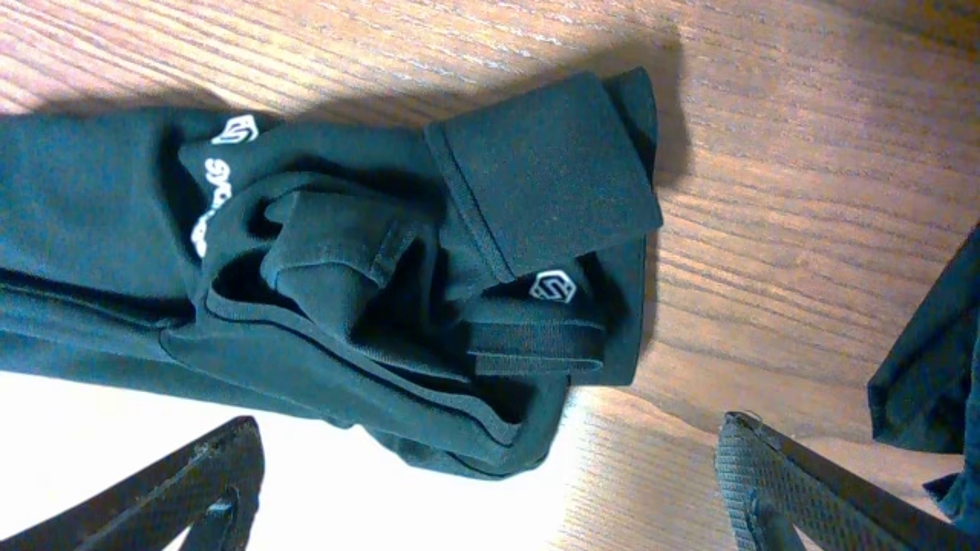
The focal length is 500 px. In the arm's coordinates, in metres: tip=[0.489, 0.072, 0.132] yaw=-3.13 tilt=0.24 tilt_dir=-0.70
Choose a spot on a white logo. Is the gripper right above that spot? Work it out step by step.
White logo: pixel (553, 288)
Going straight down, the gripper lands at: (540, 282)
Offset right in the image ≈ 0.006 m
Offset up in the image ≈ -0.003 m
Image right, in the arm's axes = (cos(yaw), sin(yaw)) = (cos(-3.13), sin(-3.13)) = (-1.000, -0.012)
Image up, in the arm's axes = (-sin(yaw), cos(yaw)) = (0.012, -1.000)
Move = offset right × image right + offset up × image up = 0.006 × (-1.000, -0.012) + (-0.003) × (0.012, -1.000) = (-0.006, 0.003) m
Target = tip + move = (0.489, 0.072) + (-0.006, 0.003) = (0.483, 0.075) m
Length of the move = √((-0.006)² + 0.003²) = 0.007 m
Lined up (within 0.02 m)? 0.007 < 0.02, so yes
